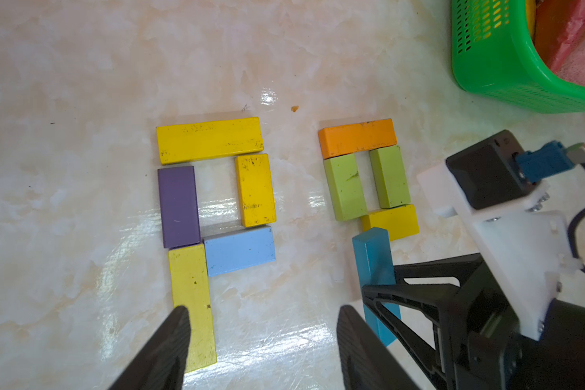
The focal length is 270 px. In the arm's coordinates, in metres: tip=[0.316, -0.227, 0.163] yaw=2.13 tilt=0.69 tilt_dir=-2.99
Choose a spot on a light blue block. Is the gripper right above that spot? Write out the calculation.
Light blue block: at (237, 250)
Where the gripper would land: (217, 257)
Gap right in the image ≈ 0.016 m
Gap up in the image ≈ 0.005 m
Image right, in the arm's axes = (cos(yaw), sin(yaw)) = (cos(2.13), sin(2.13)) = (-0.531, 0.848)
Image up, in the arm's axes = (-sin(yaw), cos(yaw)) = (-0.848, -0.531)
Move = gap right * image right + gap up * image up = 0.016 * (-0.531, 0.848) + 0.005 * (-0.848, -0.531) = (-0.013, 0.011) m
Target = tip + move = (0.316, -0.227) + (-0.013, 0.011) = (0.303, -0.216) m
Length of the move = sqrt((-0.013)^2 + 0.011^2) = 0.017 m
Lined up (within 0.02 m)? 0.017 < 0.02, so yes
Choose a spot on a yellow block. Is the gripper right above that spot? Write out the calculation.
Yellow block: at (197, 141)
Where the gripper would land: (217, 257)
Gap right in the image ≈ -0.020 m
Gap up in the image ≈ 0.091 m
Image right, in the arm's axes = (cos(yaw), sin(yaw)) = (cos(2.13), sin(2.13)) = (-0.531, 0.848)
Image up, in the arm's axes = (-sin(yaw), cos(yaw)) = (-0.848, -0.531)
Move = gap right * image right + gap up * image up = -0.020 * (-0.531, 0.848) + 0.091 * (-0.848, -0.531) = (-0.067, -0.065) m
Target = tip + move = (0.316, -0.227) + (-0.067, -0.065) = (0.249, -0.292) m
Length of the move = sqrt((-0.067)^2 + (-0.065)^2) = 0.093 m
Lined up (within 0.02 m)? 0.093 >= 0.02, so no
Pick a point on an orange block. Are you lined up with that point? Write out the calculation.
Orange block: at (364, 136)
Where the gripper would land: (217, 257)
Gap right in the image ≈ 0.150 m
Gap up in the image ≈ 0.108 m
Image right, in the arm's axes = (cos(yaw), sin(yaw)) = (cos(2.13), sin(2.13)) = (-0.531, 0.848)
Image up, in the arm's axes = (-sin(yaw), cos(yaw)) = (-0.848, -0.531)
Move = gap right * image right + gap up * image up = 0.150 * (-0.531, 0.848) + 0.108 * (-0.848, -0.531) = (-0.171, 0.070) m
Target = tip + move = (0.316, -0.227) + (-0.171, 0.070) = (0.145, -0.157) m
Length of the move = sqrt((-0.171)^2 + 0.070^2) = 0.185 m
Lined up (within 0.02 m)? 0.185 >= 0.02, so no
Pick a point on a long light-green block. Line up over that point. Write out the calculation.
Long light-green block: at (346, 189)
Where the gripper would land: (217, 257)
Gap right in the image ≈ 0.125 m
Gap up in the image ≈ 0.055 m
Image right, in the arm's axes = (cos(yaw), sin(yaw)) = (cos(2.13), sin(2.13)) = (-0.531, 0.848)
Image up, in the arm's axes = (-sin(yaw), cos(yaw)) = (-0.848, -0.531)
Move = gap right * image right + gap up * image up = 0.125 * (-0.531, 0.848) + 0.055 * (-0.848, -0.531) = (-0.113, 0.077) m
Target = tip + move = (0.316, -0.227) + (-0.113, 0.077) = (0.203, -0.150) m
Length of the move = sqrt((-0.113)^2 + 0.077^2) = 0.137 m
Already lined up (within 0.02 m)? 0.137 >= 0.02, so no
